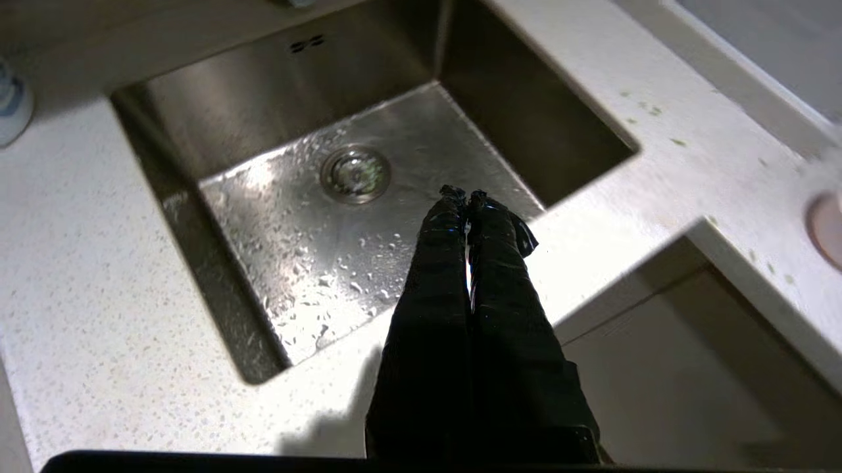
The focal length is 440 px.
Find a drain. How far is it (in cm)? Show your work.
Pixel: (355, 168)
Opposite edges: (321, 167), (388, 182)
Span in pixels = √((388 - 321)² + (182 - 167)²) = 69 px
True span ≈ 11.3 cm
Distance from the camera = focal length × true span / span in pixels = 440 × 11.3 / 69 = 72.1 cm
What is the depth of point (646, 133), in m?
0.523
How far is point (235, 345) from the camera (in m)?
0.402
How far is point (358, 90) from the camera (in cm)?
72.2
